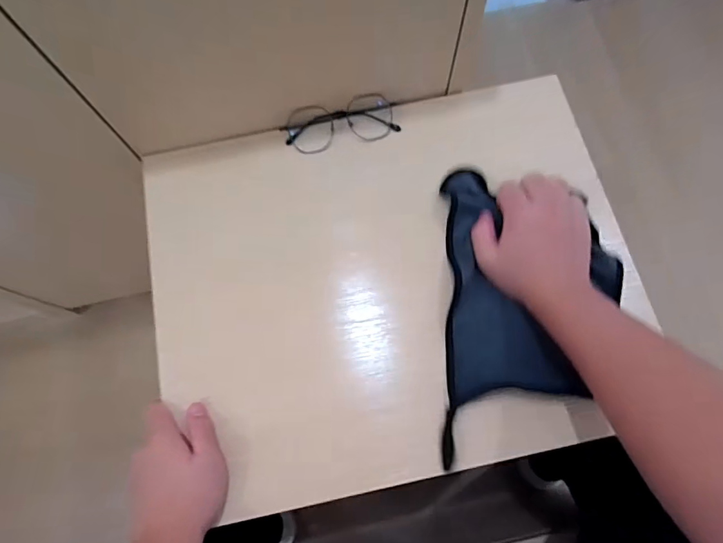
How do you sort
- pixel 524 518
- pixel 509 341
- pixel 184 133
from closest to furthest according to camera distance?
pixel 509 341, pixel 184 133, pixel 524 518

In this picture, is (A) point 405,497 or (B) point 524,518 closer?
(B) point 524,518

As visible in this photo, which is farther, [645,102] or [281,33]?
[645,102]

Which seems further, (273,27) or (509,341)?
(273,27)

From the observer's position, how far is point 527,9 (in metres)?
1.180

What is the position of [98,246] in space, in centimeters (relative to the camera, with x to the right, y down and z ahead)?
(-43.5, -4.2, 75.1)

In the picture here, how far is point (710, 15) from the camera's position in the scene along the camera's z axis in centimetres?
114.3

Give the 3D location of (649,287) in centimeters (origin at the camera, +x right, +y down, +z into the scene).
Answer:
(79.3, 4.5, 124.9)

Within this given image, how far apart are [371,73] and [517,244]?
0.883 ft

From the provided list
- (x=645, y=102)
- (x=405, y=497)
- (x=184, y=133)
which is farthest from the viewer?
(x=645, y=102)

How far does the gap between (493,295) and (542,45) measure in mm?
1061

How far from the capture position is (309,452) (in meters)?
0.473

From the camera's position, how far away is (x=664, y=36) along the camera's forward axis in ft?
3.869

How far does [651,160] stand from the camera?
123.1cm

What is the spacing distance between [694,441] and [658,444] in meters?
0.024

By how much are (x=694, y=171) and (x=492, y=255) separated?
109.4cm

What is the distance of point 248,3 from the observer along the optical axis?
0.475 meters

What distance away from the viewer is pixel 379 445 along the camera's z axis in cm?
49.0

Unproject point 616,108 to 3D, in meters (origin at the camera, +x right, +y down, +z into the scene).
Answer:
(0.707, -0.450, 1.256)

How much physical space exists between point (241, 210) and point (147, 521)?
0.304m

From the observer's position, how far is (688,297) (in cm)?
119.4

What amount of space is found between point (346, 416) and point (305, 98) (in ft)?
1.185

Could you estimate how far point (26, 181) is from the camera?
0.607 metres
